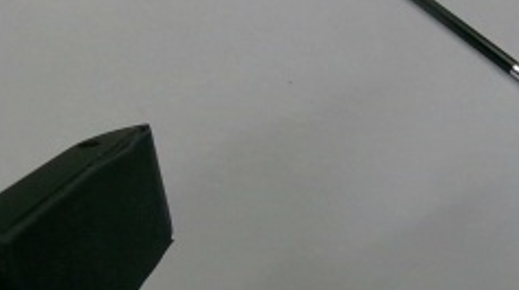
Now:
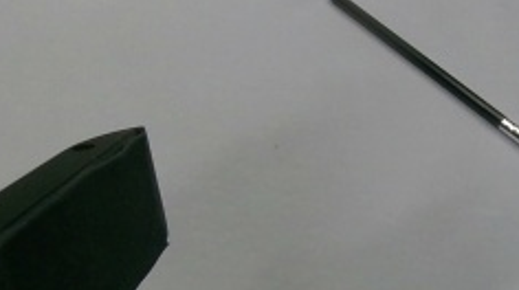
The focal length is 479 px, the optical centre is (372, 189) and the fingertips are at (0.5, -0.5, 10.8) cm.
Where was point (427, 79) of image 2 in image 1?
[440, 26]
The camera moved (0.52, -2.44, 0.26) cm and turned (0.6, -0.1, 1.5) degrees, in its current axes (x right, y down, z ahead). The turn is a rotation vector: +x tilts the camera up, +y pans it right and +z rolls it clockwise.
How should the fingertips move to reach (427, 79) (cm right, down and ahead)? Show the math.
Match in image 1: (440, 26)
Lens distortion: small
Without the rotation = (440, 26) rotated by (-0.6, 0.1, -1.5) degrees = (436, 30)
Shift in y = 30 − 79 = -49 px
Pixels from centre = 30 − 189 = -159 px
Depth = (focal length × move down − pixels from centre × move ahead) ÷ shift = (479 × (-2.44) − (-159) × 0.26) ÷ (-49) = (-1168.76 − (-41.34)) ÷ (-49) = -1127.42 ÷ (-49) = 23.0 cm
Right of the camera = (x − centre x) × depth ÷ focal length = (427 − 372) × 23.0 ÷ 479 = 2.6 cm
Down from the camera = (y − centre y) × depth ÷ focal length = (79 − 189) × 23.0 ÷ 479 = -5.3 cm
From the fingertips = (right, down, depth) − fingertips = (2.6, -5.3, 23.0) − (0.5, -0.5, 10.8) = (2.1, -4.8, 12.2) cm
Between the fingers? no
